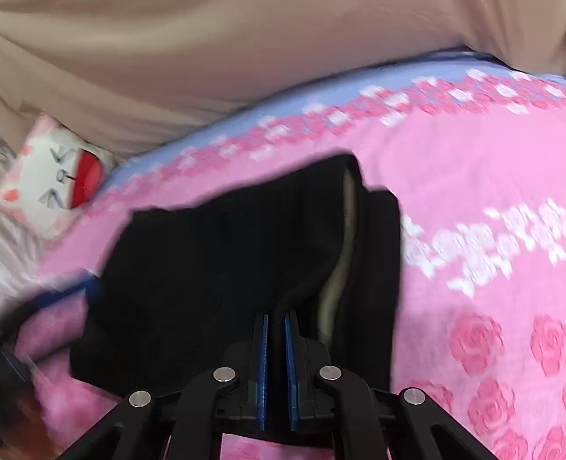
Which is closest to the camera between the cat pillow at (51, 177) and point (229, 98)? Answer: Of the cat pillow at (51, 177) and point (229, 98), the camera is closer to point (229, 98).
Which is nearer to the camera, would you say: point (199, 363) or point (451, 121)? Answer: Between point (199, 363) and point (451, 121), the lens is nearest to point (199, 363).
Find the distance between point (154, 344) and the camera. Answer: Looking through the camera, point (154, 344) is about 0.185 meters away.
